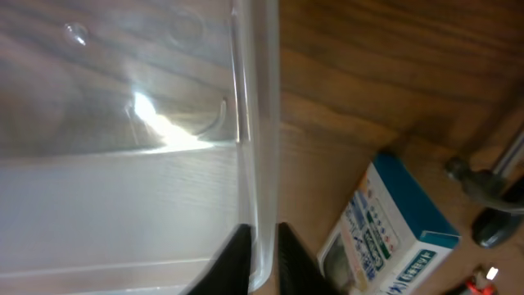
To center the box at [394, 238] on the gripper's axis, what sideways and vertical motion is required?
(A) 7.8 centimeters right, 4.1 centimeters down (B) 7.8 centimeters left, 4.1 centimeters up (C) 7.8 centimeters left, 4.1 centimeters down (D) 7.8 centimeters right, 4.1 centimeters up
A
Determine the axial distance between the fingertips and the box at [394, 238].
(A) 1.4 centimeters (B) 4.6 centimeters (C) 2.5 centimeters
B
